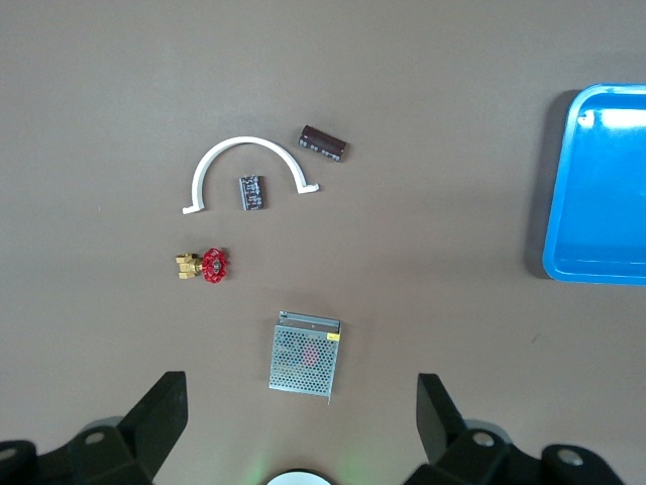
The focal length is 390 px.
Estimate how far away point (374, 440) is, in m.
0.669
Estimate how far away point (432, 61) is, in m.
0.523
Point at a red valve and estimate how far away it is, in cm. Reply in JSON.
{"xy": [207, 265], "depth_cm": 57.2}
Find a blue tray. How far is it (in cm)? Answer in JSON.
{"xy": [557, 202], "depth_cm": 51.3}
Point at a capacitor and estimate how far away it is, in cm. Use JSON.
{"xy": [323, 141], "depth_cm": 53.3}
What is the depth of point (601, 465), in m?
0.094
